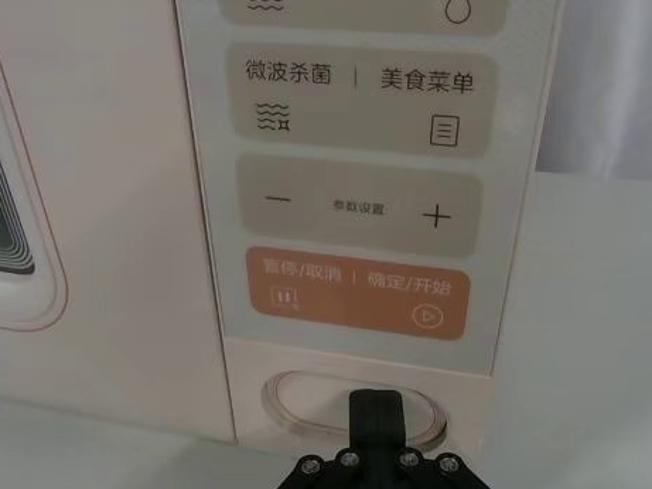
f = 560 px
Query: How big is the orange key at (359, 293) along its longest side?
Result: ~59 mm
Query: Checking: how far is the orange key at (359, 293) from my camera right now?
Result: ~148 mm
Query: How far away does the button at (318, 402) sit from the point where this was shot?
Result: ~173 mm
